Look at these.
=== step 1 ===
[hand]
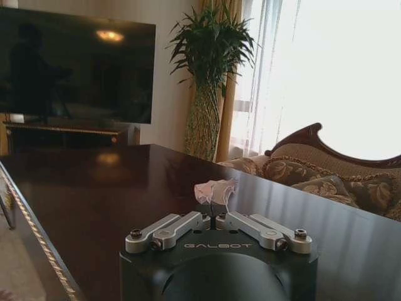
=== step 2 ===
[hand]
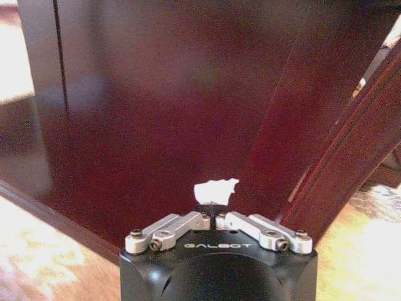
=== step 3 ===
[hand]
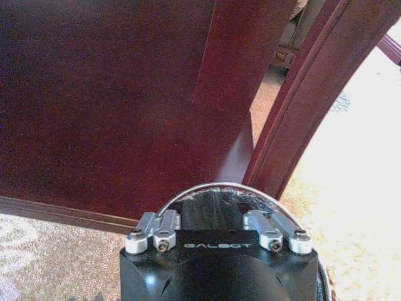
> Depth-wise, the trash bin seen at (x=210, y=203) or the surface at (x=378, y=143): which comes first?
The trash bin seen at (x=210, y=203)
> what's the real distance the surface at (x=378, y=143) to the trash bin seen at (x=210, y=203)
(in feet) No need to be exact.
3 ft
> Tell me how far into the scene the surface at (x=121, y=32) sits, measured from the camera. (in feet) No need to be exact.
2 ft
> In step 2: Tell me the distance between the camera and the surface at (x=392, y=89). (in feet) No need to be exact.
1 ft
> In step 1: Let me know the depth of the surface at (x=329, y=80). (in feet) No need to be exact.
7 ft
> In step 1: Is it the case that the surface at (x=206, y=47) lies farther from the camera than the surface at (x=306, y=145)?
Yes
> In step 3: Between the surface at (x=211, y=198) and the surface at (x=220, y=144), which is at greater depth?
The surface at (x=220, y=144)
